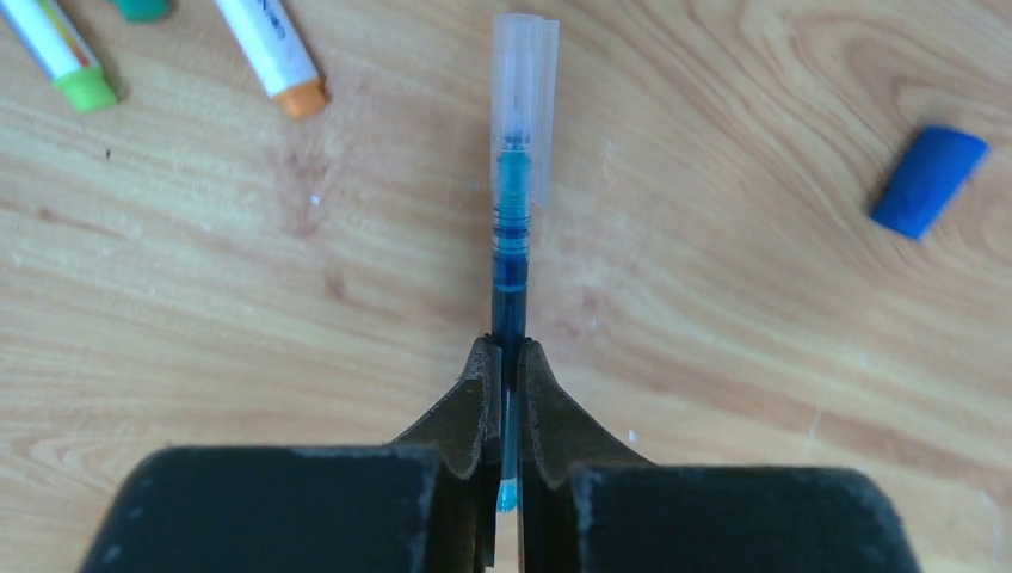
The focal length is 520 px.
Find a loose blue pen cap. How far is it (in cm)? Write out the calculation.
Position in the image: (929, 182)
Edges: (902, 161), (951, 196)
Apparent span = √((951 - 902)² + (196 - 161)²) = 60 px
Actual span ≈ 1.7 cm
Depth = focal length × actual span / apparent span = 520 × 1.7 / 60 = 14.7 cm
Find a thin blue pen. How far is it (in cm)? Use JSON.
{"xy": [511, 257], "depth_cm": 13.0}
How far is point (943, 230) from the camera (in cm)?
17.0
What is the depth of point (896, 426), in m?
0.204
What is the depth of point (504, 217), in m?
0.127
